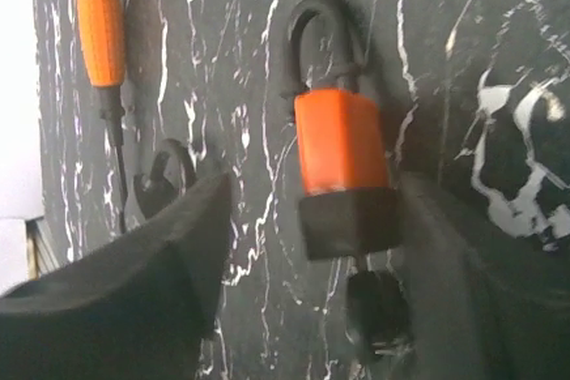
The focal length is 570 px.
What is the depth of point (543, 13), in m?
0.130
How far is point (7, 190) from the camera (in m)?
0.678
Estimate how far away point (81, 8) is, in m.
0.341
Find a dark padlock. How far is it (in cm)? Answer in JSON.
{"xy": [154, 191], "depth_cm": 30.4}
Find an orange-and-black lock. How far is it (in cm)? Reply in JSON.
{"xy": [352, 201], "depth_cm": 14.6}
